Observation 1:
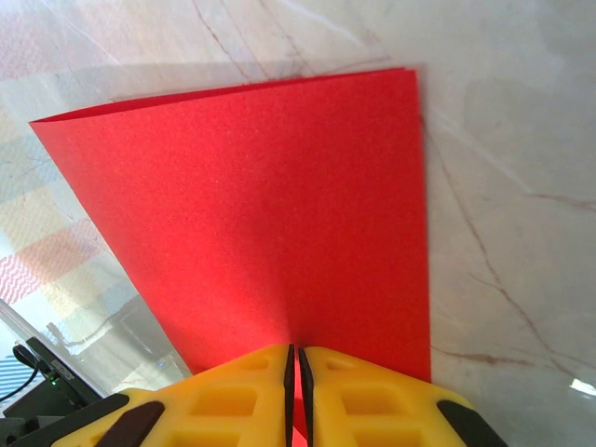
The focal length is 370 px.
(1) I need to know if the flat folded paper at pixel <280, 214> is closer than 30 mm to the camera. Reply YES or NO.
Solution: NO.
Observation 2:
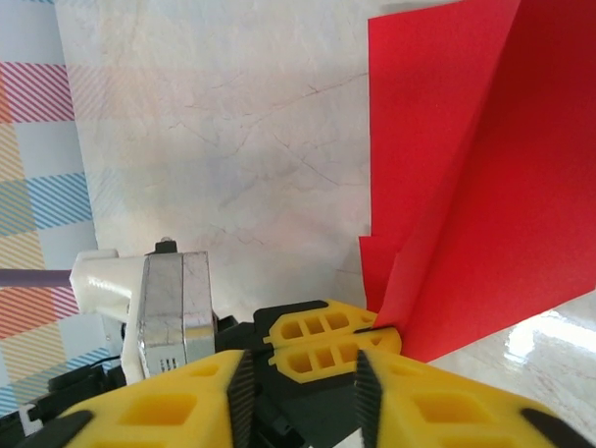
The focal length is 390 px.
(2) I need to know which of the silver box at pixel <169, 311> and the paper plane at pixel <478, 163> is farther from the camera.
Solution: paper plane
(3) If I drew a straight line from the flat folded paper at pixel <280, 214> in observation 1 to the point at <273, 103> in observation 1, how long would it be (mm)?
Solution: 20
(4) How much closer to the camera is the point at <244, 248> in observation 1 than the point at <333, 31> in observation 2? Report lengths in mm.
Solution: 111
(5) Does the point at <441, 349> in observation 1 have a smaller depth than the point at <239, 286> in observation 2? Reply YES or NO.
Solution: YES.
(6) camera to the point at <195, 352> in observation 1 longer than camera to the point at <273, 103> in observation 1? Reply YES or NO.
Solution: YES.
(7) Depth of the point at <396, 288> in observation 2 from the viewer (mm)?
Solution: 185
